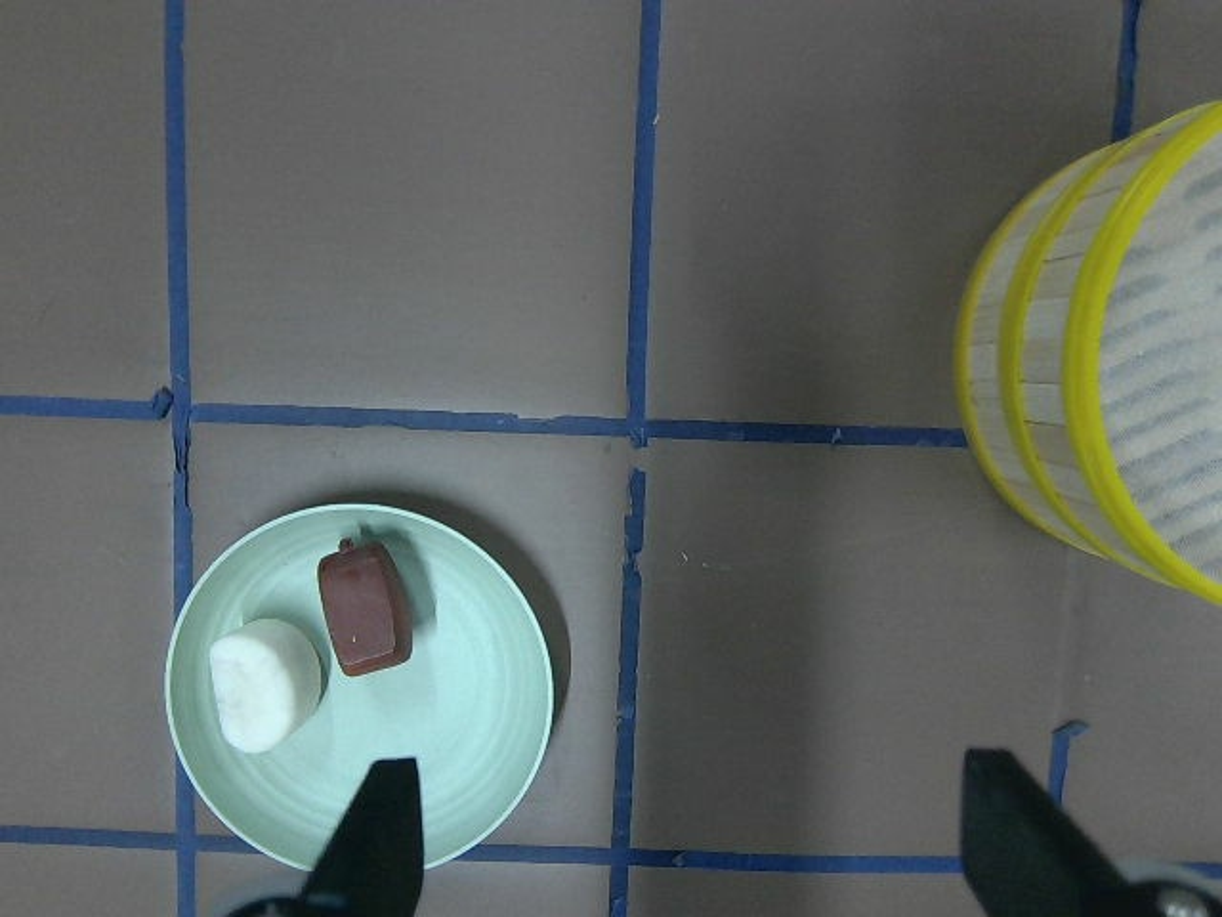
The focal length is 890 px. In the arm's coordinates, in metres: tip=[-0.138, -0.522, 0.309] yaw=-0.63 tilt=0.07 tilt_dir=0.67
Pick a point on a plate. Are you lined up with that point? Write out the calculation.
Plate: at (464, 707)
Going straight down, the gripper lands at: (634, 539)
Error right in the picture ≈ -0.094 m
Error up in the picture ≈ -0.091 m
Picture right, in the arm's axes = (cos(yaw), sin(yaw)) = (cos(-0.63), sin(-0.63)) = (0.808, -0.589)
Picture up, in the arm's axes = (-sin(yaw), cos(yaw)) = (0.589, 0.808)
Move = error right × picture right + error up × picture up = -0.094 × (0.808, -0.589) + (-0.091) × (0.589, 0.808) = (-0.130, -0.018) m
Target = tip + move = (-0.138, -0.522) + (-0.130, -0.018) = (-0.268, -0.540) m
Distance to move = √((-0.130)² + (-0.018)²) = 0.131 m
Lined up (within 0.02 m)? 0.131 ≥ 0.02, so no
